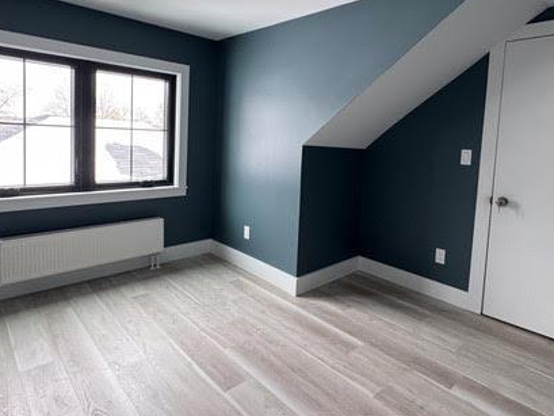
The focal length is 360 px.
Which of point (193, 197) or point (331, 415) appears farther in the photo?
point (193, 197)

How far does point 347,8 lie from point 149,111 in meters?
2.01

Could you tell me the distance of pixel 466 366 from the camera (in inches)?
90.9

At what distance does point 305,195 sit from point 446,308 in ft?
4.65

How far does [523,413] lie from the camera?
1.96 meters

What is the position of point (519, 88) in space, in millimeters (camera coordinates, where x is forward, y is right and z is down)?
(2524, 1719, -863)

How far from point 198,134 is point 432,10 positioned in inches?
95.3

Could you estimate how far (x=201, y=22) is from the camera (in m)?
2.96

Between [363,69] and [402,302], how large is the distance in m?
1.88

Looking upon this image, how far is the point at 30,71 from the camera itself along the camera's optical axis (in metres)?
2.59

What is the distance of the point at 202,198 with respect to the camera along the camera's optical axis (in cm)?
382

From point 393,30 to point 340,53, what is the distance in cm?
43

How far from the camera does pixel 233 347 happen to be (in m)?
2.35

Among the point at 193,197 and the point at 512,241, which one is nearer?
the point at 512,241

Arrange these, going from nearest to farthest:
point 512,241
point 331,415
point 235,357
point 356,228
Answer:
point 331,415 < point 235,357 < point 512,241 < point 356,228

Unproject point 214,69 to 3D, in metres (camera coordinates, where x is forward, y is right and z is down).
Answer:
(3.63, -0.66, -1.48)

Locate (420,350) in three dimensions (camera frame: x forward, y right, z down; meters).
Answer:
(2.44, 0.90, 0.87)

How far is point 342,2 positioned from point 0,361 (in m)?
3.08

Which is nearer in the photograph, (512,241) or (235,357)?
(235,357)

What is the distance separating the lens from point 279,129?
307cm

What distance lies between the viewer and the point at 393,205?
134 inches

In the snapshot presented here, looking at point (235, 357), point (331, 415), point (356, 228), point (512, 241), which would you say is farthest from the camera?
point (356, 228)

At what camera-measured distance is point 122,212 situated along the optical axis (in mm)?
3240
